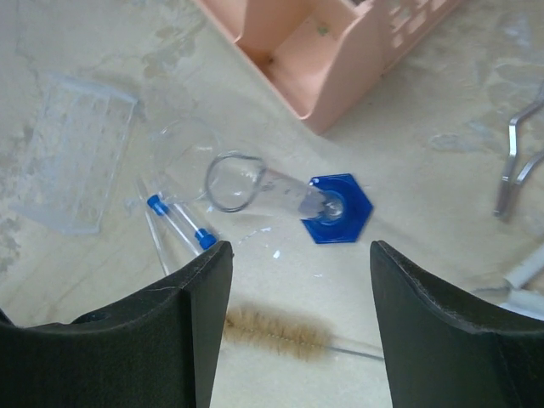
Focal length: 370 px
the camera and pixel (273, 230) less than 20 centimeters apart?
No

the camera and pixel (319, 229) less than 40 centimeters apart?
Yes

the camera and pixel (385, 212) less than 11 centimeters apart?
No

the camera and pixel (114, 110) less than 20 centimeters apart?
No

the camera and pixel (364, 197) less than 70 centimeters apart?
Yes

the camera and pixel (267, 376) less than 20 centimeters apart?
No

